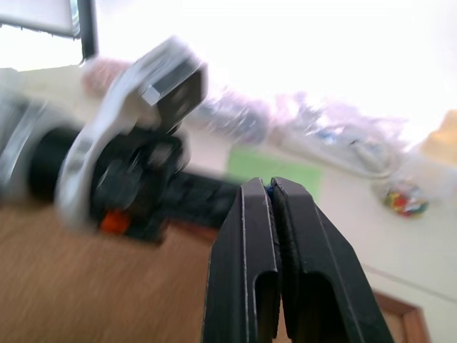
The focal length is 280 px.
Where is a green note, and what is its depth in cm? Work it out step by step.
Pixel: (240, 167)
Edges: (229, 159), (319, 185)
Size in pixels = sqrt((319 - 229)^2 + (185 - 159)^2) = 94 px
True size: about 13.8 cm
Depth = focal length * true size / size in pixels = 280 * 13.8 / 94 = 41.1 cm
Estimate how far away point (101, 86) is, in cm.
54.1
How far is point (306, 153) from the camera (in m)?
0.460
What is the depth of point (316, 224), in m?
0.068
